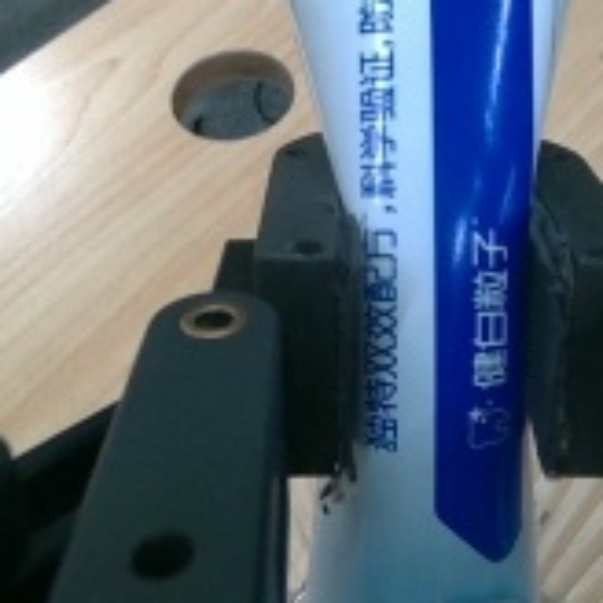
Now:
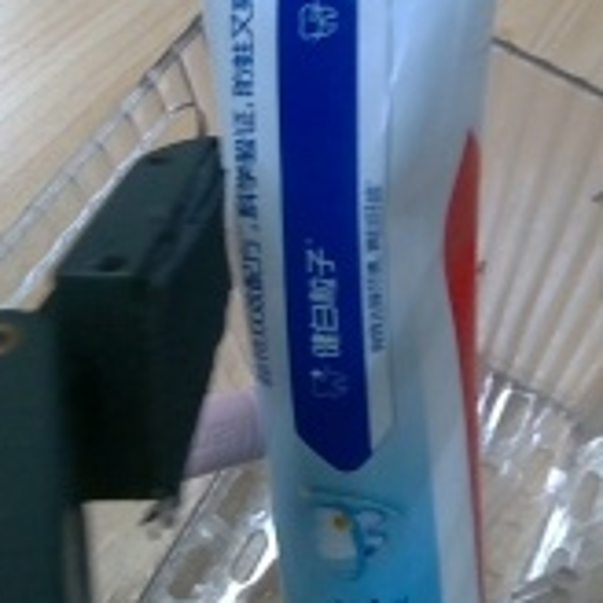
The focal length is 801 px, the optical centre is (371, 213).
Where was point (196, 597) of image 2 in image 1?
out of view
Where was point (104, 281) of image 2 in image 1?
on the gripper
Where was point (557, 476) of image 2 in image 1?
out of view
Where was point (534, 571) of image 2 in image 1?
out of view
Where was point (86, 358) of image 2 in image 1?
on the gripper
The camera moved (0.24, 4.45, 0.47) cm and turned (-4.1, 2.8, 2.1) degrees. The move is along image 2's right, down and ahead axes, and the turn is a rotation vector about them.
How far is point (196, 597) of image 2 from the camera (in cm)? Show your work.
Same point in image 1: out of view, so can't triangulate
Depth by eye ≈ 18.3 cm
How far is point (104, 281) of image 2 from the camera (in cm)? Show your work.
Same point in image 1: it moves with the camera, so can't triangulate
Depth by eye ≈ 7.5 cm
